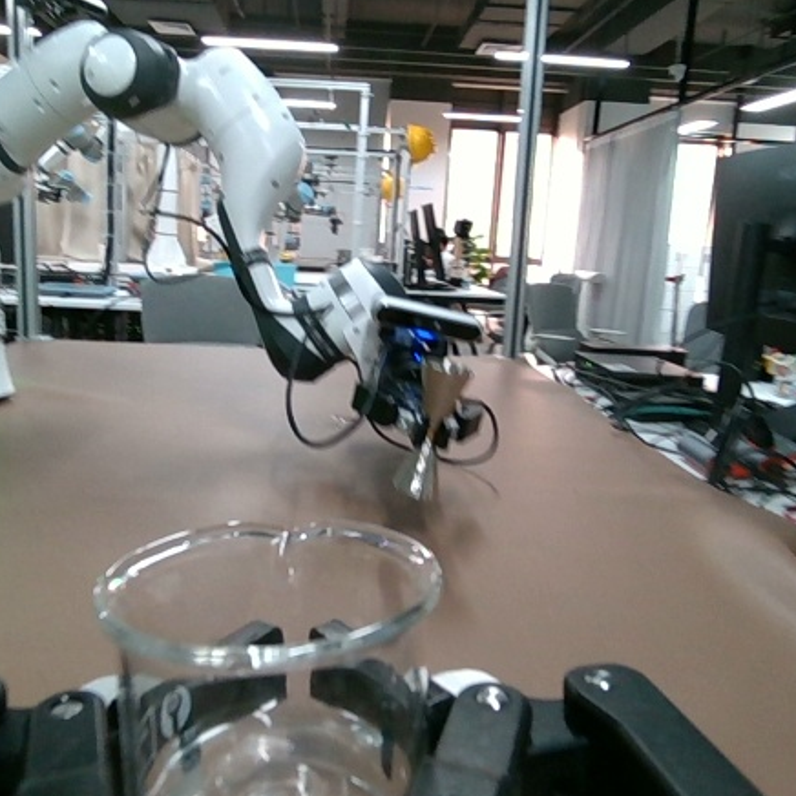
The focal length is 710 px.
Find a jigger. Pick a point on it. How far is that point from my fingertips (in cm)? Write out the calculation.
Where the fingertips would meet: pixel (302, 631), depth: about 16.4 cm
Jigger: pixel (444, 378), depth: about 64.8 cm
Ahead = object depth - fingertip depth = 64.8 - 16.4 = 48.4 cm
Right of the fingertips: about 9.8 cm
Down from the fingertips: about -5.5 cm
Total distance = sqrt(ahead^2 + right^2 + down^2) = sqrt(48.4^2 + 9.8^2 + (-5.5)^2) = 49.7 cm
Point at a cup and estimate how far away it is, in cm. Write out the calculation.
Pixel: (274, 680)
Edges: (123, 665), (418, 665)
Size in pixels = 418 - 123 = 295 px
True size: about 4.3 cm
Depth = focal length * true size / size in pixels = 710 * 4.3 / 295 = 10.3 cm
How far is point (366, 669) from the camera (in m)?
0.101
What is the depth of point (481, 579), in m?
0.572
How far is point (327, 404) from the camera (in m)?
1.147
